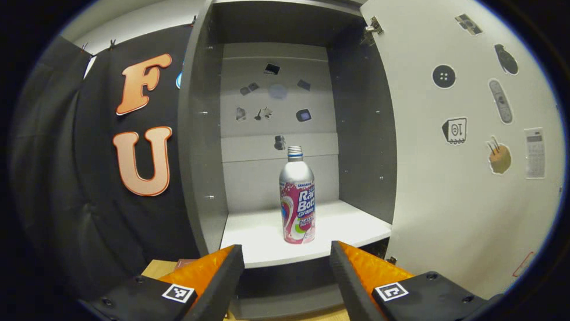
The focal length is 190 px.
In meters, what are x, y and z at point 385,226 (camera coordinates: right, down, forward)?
(0.217, 0.161, 0.342)

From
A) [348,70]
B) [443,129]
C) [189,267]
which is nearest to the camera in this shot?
[189,267]

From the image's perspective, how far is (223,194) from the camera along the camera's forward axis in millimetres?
469

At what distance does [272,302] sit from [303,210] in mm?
295

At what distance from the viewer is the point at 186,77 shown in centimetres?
20.3

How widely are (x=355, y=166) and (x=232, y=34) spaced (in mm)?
576

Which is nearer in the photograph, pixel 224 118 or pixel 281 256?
pixel 281 256

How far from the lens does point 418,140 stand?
10.08 inches

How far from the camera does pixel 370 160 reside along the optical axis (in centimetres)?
42.4

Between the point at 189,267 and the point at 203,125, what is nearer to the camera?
the point at 189,267

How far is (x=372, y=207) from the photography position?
1.367 feet

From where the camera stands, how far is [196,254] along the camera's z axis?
675mm

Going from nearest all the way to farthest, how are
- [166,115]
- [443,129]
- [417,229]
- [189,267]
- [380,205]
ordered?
[189,267], [443,129], [417,229], [380,205], [166,115]

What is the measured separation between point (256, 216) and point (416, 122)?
45.3 cm

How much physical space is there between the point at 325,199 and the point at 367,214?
0.171 meters

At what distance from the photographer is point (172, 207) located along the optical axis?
2.127 ft

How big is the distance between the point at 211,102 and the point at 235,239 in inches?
13.15

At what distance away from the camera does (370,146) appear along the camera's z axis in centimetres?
41.8

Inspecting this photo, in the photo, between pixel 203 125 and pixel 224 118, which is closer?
pixel 203 125

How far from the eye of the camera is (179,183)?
0.653 meters

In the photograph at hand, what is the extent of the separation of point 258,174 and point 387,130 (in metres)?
0.366

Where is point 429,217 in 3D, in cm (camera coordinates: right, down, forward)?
(23.5, 10.5, 22.6)

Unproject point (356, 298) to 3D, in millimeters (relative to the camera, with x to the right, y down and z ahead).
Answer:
(36, 81, 66)
